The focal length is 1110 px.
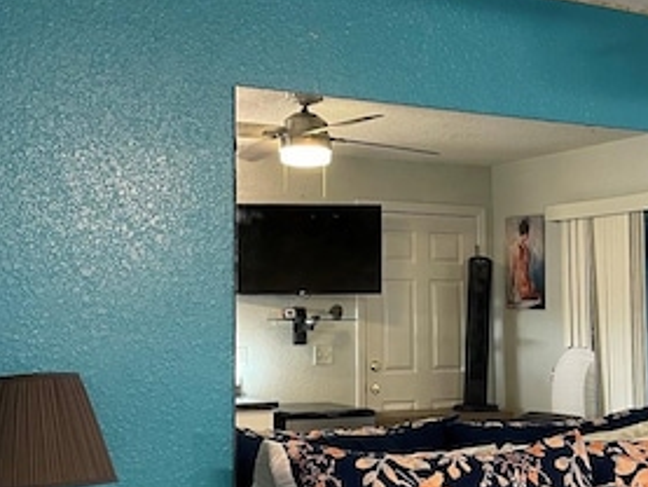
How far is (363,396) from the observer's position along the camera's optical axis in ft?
9.45

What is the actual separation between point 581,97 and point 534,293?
0.59 meters

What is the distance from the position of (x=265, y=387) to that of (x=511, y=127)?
100 cm

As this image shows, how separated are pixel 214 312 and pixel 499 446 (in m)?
0.81

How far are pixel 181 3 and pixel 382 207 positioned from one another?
2.38 ft

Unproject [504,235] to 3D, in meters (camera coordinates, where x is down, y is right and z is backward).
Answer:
(-0.02, 0.51, -3.10)

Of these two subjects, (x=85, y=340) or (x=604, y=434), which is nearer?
(x=85, y=340)

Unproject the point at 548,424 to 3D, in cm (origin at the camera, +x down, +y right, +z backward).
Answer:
(50, 62, -301)

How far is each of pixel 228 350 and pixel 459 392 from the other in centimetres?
68

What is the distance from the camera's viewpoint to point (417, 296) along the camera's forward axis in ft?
9.87

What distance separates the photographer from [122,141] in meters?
2.63

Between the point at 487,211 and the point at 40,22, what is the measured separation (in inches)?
49.3

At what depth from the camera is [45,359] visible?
8.30 feet

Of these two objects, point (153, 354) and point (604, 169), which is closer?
point (153, 354)

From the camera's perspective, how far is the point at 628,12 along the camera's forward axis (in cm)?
324

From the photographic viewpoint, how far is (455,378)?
9.86ft

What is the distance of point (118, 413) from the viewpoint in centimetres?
259

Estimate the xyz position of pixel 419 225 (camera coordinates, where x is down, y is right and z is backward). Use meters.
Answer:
(-0.05, 0.26, -3.02)

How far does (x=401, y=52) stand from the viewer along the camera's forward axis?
2918mm

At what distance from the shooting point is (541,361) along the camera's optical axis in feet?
10.2
